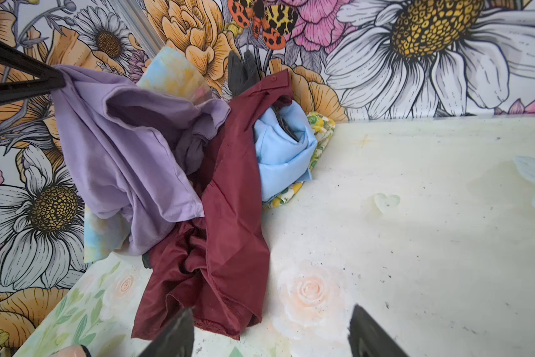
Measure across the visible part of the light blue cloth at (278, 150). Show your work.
Real size: about 9.1 cm
Opposite edges: (256, 154), (316, 146)
Size in pixels = sqrt((316 - 256)^2 + (154 - 146)^2) = 61 px
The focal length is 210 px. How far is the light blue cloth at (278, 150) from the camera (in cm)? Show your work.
Depth = focal length * real size / size in pixels = 210 * 9.1 / 61 = 31.3 cm
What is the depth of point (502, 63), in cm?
29.1
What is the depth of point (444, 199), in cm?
27.4
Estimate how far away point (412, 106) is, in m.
0.389
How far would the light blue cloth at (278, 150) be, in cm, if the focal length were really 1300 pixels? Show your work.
Depth = focal length * real size / size in pixels = 1300 * 9.1 / 61 = 193.9 cm
